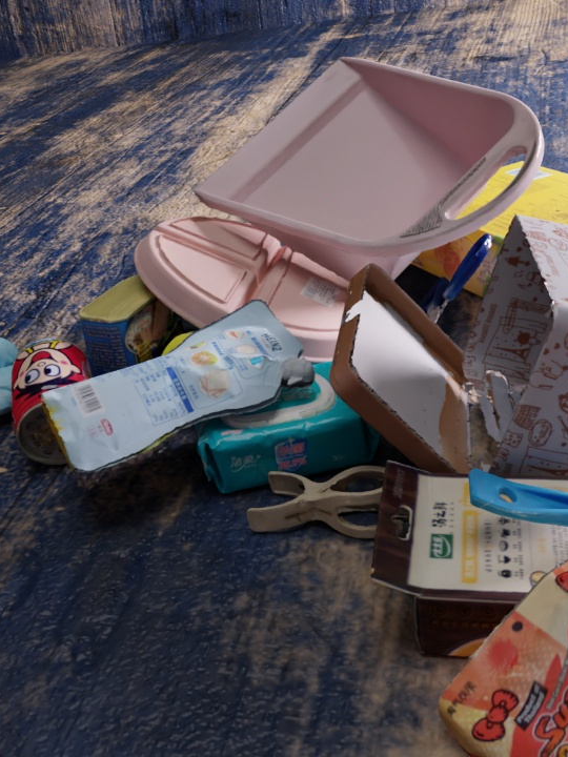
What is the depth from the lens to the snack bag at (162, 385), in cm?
69.2
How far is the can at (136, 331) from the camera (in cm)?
83.8
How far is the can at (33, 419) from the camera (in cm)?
77.1
